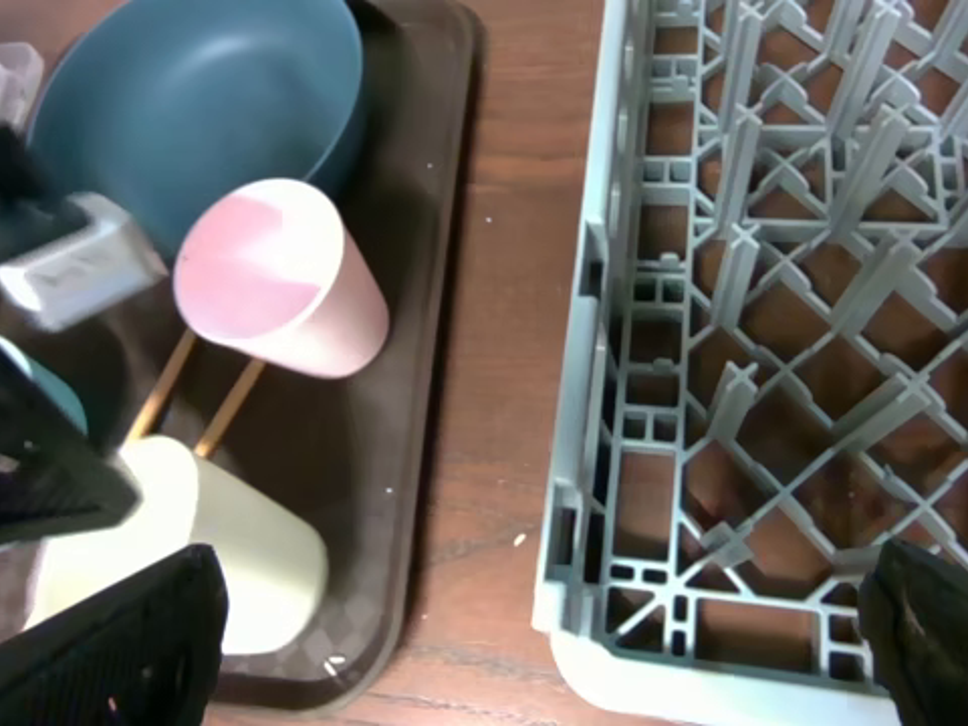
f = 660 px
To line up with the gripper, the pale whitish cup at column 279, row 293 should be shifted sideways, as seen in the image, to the right.
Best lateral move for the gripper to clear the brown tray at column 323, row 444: right.
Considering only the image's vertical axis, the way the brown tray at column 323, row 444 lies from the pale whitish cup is down.
